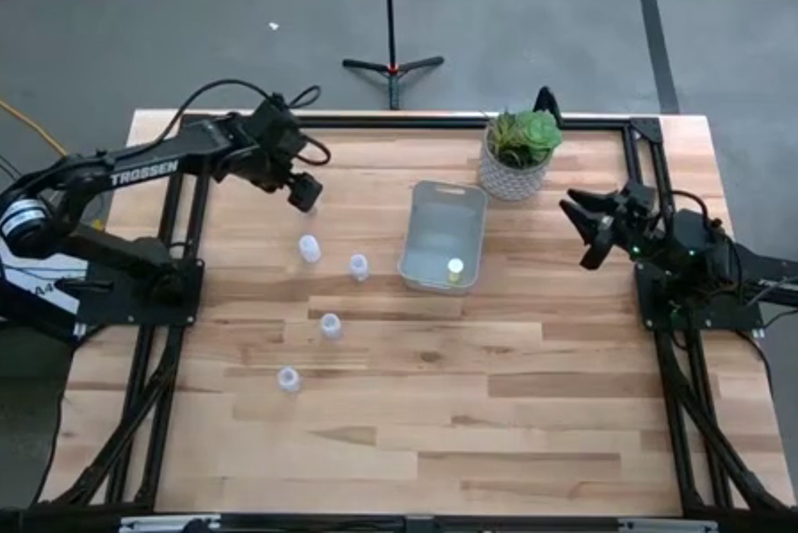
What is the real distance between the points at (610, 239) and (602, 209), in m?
0.10
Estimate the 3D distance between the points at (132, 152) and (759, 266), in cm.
90.5
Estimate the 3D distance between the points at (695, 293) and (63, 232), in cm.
91.2
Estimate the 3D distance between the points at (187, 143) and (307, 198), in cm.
21.9
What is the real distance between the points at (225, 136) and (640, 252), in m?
0.65
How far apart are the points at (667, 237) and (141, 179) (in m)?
0.73
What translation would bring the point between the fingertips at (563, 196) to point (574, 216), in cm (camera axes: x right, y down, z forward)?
1.1, 3.2, -2.4
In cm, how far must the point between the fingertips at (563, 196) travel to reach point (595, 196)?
5.1
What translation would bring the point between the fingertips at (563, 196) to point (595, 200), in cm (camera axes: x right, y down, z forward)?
5.1, 0.6, -0.6
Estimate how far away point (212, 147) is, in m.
0.79
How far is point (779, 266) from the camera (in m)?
0.85
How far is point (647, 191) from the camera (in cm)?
84.3
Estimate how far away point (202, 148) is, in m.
0.78
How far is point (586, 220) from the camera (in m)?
0.90
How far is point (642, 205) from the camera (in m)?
0.82
